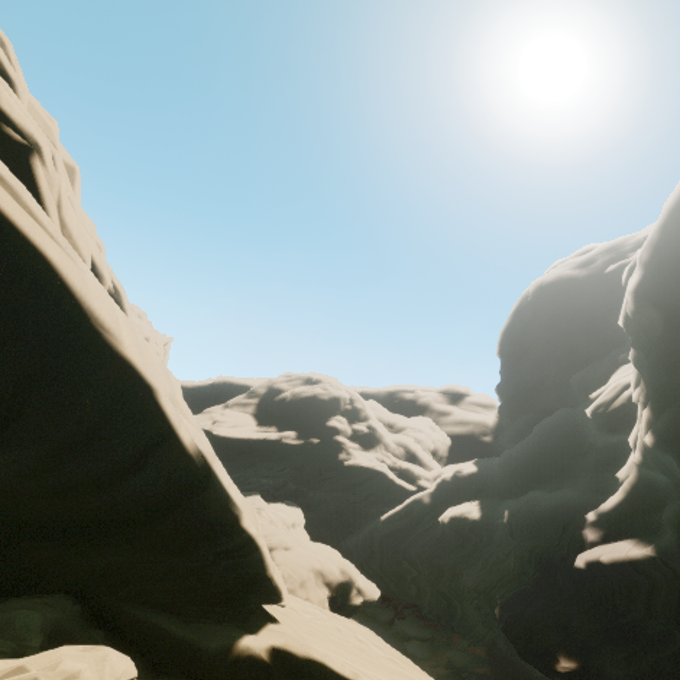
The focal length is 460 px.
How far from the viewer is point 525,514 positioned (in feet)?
125

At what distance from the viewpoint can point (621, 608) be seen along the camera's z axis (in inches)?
1004

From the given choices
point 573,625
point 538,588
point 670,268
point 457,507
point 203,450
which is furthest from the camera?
point 457,507

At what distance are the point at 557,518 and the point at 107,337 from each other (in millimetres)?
36631

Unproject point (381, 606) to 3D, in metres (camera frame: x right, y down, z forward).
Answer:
(4.66, 30.48, 49.83)

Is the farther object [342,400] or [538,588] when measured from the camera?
[342,400]

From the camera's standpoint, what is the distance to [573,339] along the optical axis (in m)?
66.5

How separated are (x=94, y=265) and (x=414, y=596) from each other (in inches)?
1934

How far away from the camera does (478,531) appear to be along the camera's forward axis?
43733mm

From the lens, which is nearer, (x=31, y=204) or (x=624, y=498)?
(x=31, y=204)

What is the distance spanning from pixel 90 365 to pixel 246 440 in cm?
4535

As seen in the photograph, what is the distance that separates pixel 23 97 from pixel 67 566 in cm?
1093

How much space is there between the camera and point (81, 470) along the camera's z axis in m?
7.51

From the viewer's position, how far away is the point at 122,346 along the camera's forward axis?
7208mm

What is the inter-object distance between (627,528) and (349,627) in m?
21.6

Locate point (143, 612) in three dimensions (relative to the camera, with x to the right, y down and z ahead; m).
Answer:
(-4.03, 5.63, 9.03)

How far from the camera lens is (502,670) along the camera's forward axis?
32957 millimetres

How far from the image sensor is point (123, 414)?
742 cm

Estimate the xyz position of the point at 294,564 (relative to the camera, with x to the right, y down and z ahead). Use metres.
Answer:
(-3.54, 17.52, 34.28)

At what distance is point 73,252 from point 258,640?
8094mm

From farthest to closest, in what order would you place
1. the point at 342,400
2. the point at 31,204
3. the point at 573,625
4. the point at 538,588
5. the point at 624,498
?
the point at 342,400
the point at 538,588
the point at 624,498
the point at 573,625
the point at 31,204

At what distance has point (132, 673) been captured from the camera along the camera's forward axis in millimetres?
4694

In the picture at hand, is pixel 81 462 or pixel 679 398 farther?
pixel 679 398
